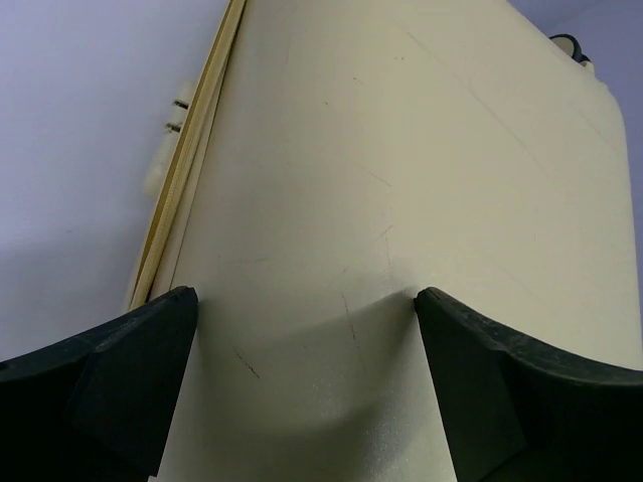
- In terms of distance to the camera, which is greater: the luggage shell located at <402, 181> or the spot at <518, 161>?
- The spot at <518, 161>
- Which one is more in the foreground, the spot at <384, 132> or the spot at <518, 305>?
- The spot at <384, 132>
- What is the depth value of the spot at <238, 150>?
- Approximately 15.7cm
- If you measured straight from the luggage shell located at <402, 181> to the spot at <360, 208> with a ruler, what would you get?
- Approximately 2.4cm
- What depth does the camera see the spot at <42, 141> at?
- Approximately 26.3cm
- For this image, determine the depth of the spot at <360, 208>.
- Approximately 15.0cm
- how far is the spot at <238, 150> from the spot at <518, 161> in real life
- Approximately 14.8cm
- At what distance from the camera does the spot at <462, 217> appear?
- Approximately 17.7cm
